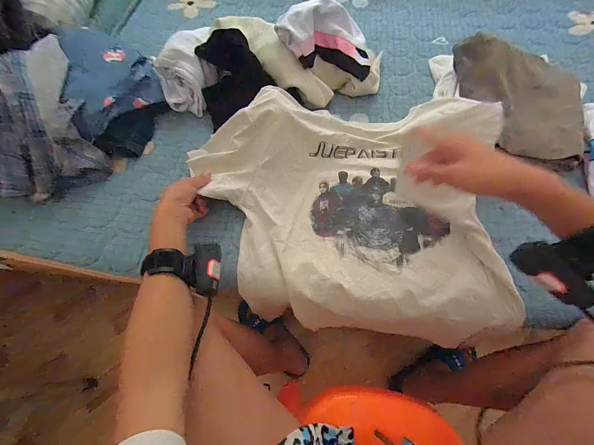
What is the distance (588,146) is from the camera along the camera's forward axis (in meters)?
0.501

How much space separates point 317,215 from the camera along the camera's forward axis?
1.615ft

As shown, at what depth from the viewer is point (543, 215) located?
0.855 ft

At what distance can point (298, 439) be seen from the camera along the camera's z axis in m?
0.358

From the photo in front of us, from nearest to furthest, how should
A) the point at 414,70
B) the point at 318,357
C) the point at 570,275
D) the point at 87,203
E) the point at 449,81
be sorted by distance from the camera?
the point at 570,275
the point at 87,203
the point at 449,81
the point at 414,70
the point at 318,357

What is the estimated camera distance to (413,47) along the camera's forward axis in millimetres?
695

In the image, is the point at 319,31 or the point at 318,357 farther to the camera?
the point at 318,357

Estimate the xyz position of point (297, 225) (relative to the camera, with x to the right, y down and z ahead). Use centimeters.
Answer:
(0.2, 0.5, 47.8)

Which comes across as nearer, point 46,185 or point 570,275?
point 570,275

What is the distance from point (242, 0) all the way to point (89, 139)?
65.6 centimetres

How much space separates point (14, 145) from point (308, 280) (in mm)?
599

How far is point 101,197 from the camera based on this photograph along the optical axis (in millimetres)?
516

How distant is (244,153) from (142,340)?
1.137 feet

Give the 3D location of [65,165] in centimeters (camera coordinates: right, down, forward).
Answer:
(-45.4, -11.2, 49.4)

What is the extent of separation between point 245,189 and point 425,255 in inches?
13.89

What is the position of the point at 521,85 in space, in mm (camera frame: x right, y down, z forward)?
(453, -275, 508)

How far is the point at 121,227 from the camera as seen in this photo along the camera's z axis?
0.502 m

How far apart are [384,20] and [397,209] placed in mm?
634

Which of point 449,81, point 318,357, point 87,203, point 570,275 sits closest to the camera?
point 570,275

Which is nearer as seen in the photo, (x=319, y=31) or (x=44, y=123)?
(x=44, y=123)

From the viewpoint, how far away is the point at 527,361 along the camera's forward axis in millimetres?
430

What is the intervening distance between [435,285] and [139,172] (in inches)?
24.90

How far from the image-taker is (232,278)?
46.1 cm
